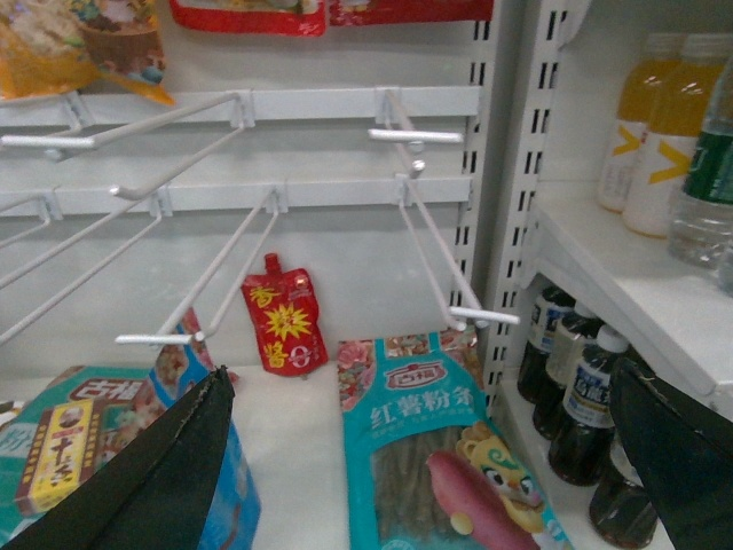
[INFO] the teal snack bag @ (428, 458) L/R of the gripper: right
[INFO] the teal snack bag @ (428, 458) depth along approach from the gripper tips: 24.0 cm
